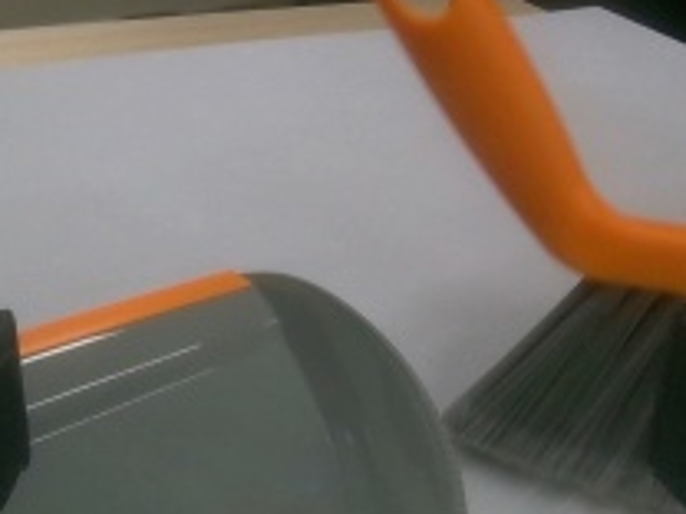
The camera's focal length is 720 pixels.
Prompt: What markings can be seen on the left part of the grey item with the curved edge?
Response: It has a few thin, pale, slanted lines on it.

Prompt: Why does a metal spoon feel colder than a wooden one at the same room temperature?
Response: Metal conducts heat away from your hand faster than wood does.

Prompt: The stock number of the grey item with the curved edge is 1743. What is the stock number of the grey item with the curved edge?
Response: 1743

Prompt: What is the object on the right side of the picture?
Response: It is a hand brush with dark bristles.

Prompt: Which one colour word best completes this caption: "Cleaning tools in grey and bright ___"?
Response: Orange

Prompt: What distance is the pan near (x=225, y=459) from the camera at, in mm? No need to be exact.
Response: 195 mm

